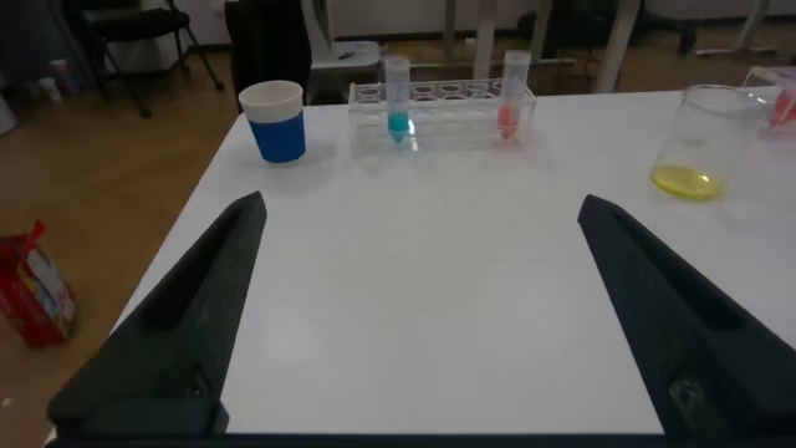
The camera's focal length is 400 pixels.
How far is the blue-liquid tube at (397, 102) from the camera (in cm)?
49.8
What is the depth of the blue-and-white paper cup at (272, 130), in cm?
51.4
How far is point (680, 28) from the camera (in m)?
2.791
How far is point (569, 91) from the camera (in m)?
2.417
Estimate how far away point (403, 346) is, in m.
0.327
